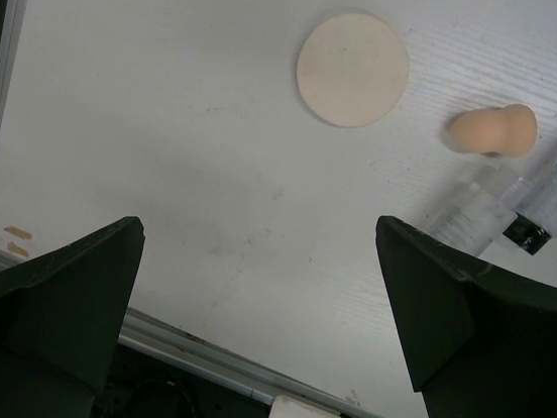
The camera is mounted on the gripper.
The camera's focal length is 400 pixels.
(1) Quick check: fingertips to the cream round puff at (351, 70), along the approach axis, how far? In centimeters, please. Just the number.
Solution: 18.4
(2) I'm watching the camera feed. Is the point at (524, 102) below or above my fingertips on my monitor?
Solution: above
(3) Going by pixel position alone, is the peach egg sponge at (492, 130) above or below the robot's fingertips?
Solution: above
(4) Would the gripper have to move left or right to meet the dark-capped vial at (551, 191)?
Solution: right
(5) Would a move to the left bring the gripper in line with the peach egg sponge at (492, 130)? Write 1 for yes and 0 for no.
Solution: 0
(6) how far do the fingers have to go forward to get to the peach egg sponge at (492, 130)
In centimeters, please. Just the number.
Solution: 12.3
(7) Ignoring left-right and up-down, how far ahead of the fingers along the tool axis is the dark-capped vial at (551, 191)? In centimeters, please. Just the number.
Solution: 9.0
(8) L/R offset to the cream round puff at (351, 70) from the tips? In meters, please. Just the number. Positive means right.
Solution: 0.070
